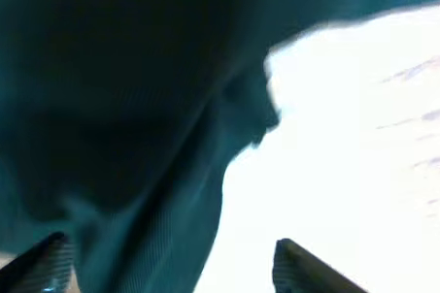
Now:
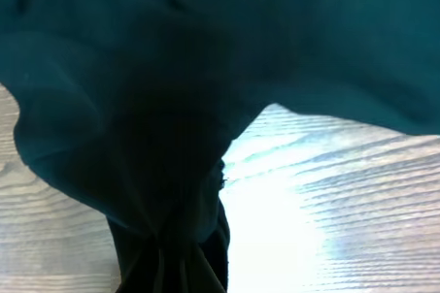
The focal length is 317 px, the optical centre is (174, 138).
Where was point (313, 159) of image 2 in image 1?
[416, 113]
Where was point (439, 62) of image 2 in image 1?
out of view
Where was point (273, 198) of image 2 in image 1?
[317, 188]
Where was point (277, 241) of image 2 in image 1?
hidden
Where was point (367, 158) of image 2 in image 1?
out of view
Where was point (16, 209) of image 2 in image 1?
out of view
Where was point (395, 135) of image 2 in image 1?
out of view
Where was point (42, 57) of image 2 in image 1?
out of view
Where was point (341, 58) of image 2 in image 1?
out of view
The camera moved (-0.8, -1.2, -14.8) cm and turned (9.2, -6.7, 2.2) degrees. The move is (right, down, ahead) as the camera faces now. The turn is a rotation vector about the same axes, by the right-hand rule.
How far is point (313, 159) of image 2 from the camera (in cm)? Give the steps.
Match in image 1: (416, 113)
Lens distortion: small
Without the rotation = (416, 113) rotated by (-9.2, 6.7, -2.2) degrees = (480, 153)
Disparity in x = 480 − 313 = 167 px
Pixels from centre = 480 − 174 = 306 px
Depth = (focal length × move right − pixels from centre × move ahead) / disparity = (317 × (-0.8) − 306 × (-14.8)) / 167 = (-253.6 − (-4528.8)) / 167 = 4275.2 / 167 = 25.6 cm
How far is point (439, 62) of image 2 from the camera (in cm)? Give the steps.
Match in image 1: out of view, so can't triangulate
Depth ≈ 22.2 cm
